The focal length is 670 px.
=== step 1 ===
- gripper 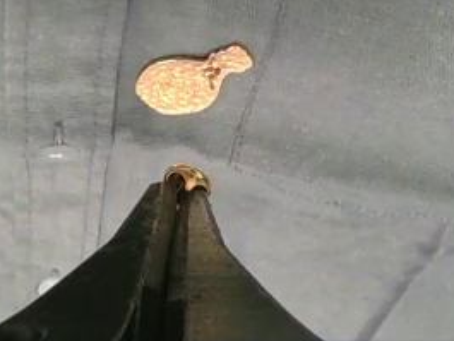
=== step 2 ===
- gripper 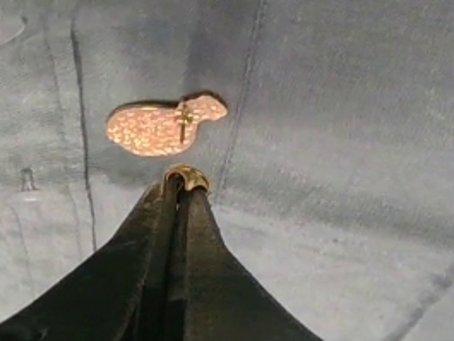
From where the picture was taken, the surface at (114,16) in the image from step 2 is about 0.125 meters away.
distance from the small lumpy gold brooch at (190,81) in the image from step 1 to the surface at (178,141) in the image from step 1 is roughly 0.025 meters
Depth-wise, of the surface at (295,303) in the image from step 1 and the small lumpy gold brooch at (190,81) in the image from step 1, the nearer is the small lumpy gold brooch at (190,81) in the image from step 1.
